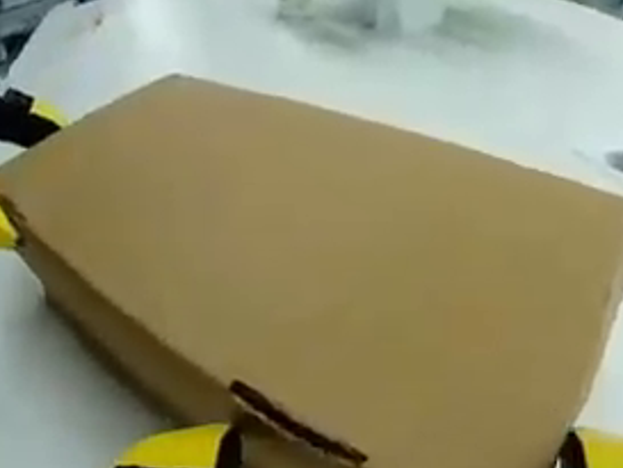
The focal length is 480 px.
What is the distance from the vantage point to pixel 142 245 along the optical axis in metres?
0.164

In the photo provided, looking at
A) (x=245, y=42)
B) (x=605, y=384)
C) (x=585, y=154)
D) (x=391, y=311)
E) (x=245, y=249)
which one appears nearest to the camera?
(x=391, y=311)

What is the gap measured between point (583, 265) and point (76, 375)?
24.8 centimetres

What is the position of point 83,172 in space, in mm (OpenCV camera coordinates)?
(-111, -28, 213)

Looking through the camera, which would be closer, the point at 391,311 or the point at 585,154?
the point at 391,311

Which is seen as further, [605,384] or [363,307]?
[605,384]

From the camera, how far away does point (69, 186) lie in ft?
0.674

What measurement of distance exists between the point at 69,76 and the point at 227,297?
26.01 inches

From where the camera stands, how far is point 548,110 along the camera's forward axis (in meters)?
0.448

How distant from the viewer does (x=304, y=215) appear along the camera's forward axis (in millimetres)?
166

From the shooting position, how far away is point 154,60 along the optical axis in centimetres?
64.8

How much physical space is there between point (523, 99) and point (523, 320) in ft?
1.389

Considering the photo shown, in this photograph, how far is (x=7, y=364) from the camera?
242 millimetres

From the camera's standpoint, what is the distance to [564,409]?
98 millimetres

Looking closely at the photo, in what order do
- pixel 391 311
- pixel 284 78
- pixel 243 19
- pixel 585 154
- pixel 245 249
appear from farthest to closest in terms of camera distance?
1. pixel 243 19
2. pixel 284 78
3. pixel 585 154
4. pixel 245 249
5. pixel 391 311

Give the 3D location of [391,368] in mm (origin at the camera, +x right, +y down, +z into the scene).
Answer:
(19, 33, 114)

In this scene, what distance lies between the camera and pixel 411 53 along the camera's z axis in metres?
0.595

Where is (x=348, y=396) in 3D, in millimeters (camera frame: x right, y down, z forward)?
(8, 38, 109)

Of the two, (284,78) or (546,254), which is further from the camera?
(284,78)

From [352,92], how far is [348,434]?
0.444m

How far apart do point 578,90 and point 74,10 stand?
1.281 meters

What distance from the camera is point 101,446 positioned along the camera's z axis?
204mm

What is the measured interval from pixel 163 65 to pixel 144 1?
602 mm
